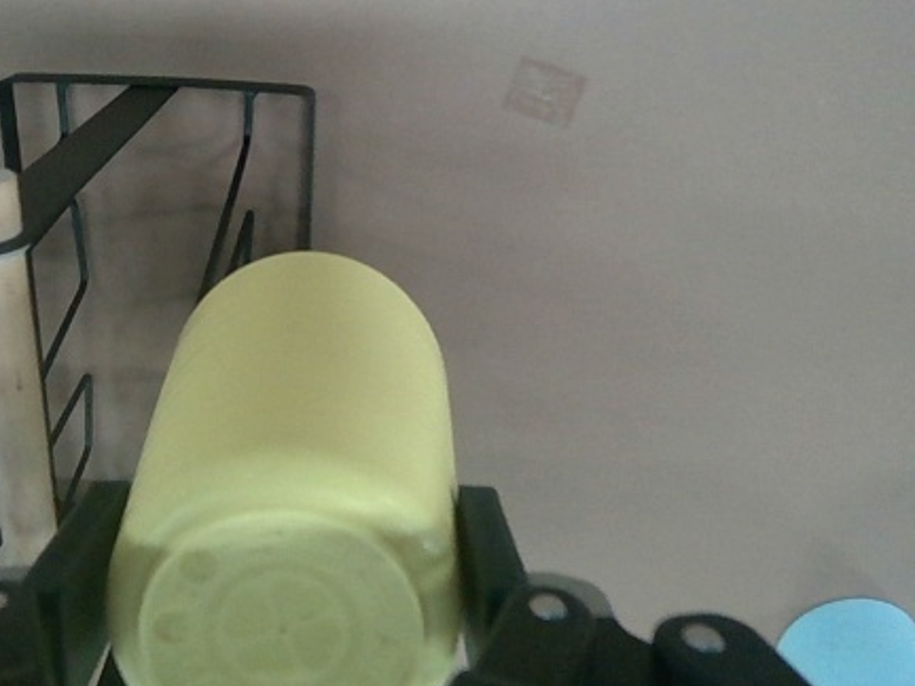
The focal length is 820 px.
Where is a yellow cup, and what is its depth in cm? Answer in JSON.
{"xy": [284, 572], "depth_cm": 12.3}
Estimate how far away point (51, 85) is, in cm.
34.2
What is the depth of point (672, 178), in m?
0.355
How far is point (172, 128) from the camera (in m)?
0.350
